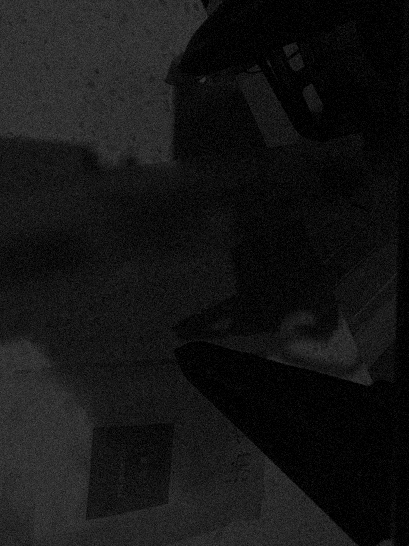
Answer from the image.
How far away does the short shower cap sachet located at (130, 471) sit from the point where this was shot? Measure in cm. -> Estimated at 13.6 cm.
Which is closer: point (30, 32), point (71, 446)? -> I'd say point (30, 32).
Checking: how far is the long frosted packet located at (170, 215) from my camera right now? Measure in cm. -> The camera is 12.9 cm from the long frosted packet located at (170, 215).
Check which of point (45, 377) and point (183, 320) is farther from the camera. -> That's point (183, 320).
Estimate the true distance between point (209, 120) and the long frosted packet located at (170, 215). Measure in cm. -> My estimate is 4.3 cm.
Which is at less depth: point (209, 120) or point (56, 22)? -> Pretty sure it's point (56, 22).
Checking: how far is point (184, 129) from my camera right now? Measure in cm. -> About 13.5 cm from the camera.
